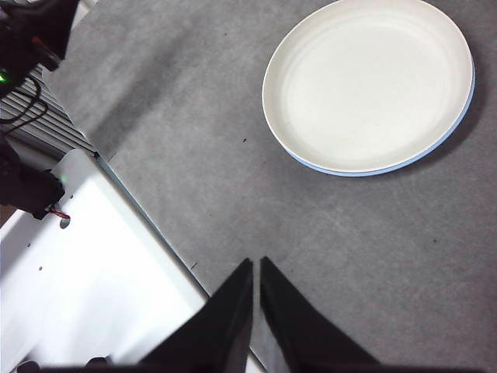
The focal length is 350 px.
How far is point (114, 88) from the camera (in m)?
0.558
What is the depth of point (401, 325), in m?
0.292
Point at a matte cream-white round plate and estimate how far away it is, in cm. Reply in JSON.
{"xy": [368, 83], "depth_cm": 37.5}
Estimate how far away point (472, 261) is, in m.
0.287
